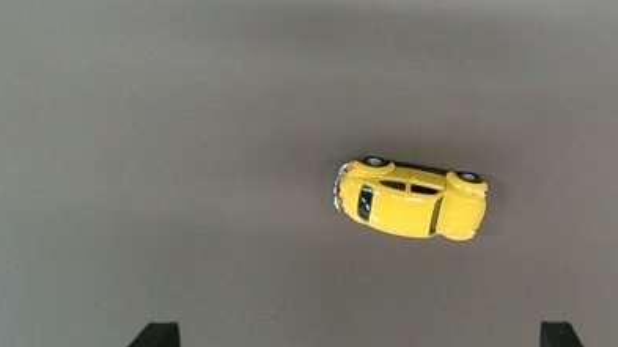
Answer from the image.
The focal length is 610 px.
Question: What's the real length of the yellow beetle car, longest dimension?
Answer: 0.11 m

Question: what is distance of the yellow beetle car to the camera
Answer: 0.41 m

Question: Jaw opening for the yellow beetle car?
Answer: 0.05 m

